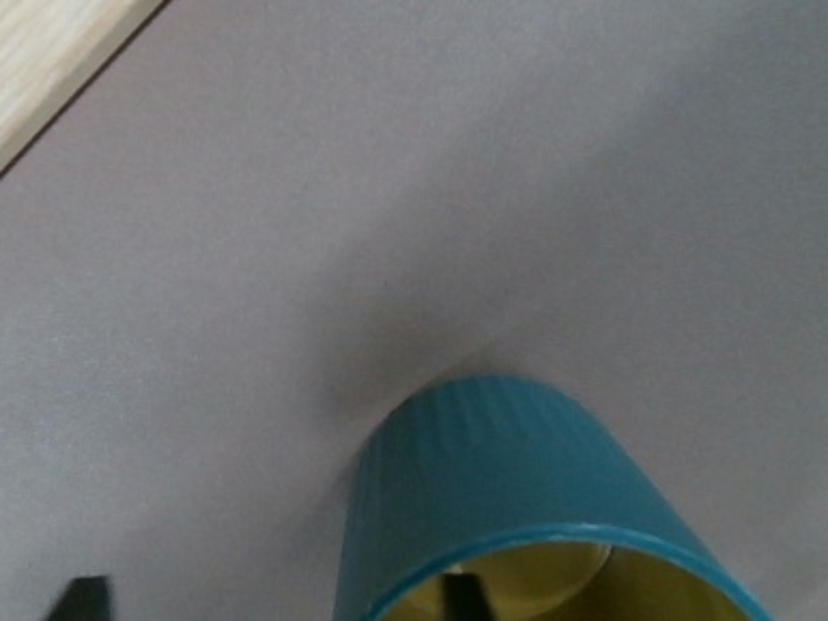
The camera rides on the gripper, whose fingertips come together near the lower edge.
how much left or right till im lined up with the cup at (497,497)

Right by 4.0 cm

